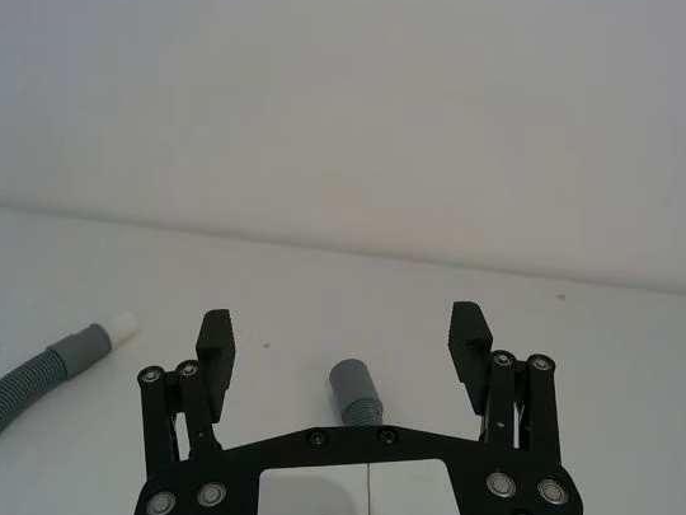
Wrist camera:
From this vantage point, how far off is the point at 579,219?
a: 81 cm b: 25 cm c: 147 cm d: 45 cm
d

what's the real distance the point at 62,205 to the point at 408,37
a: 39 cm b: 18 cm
a

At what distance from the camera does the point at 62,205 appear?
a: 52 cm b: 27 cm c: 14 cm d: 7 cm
a

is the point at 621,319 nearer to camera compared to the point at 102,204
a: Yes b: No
a

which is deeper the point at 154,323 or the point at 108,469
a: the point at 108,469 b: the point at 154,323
b

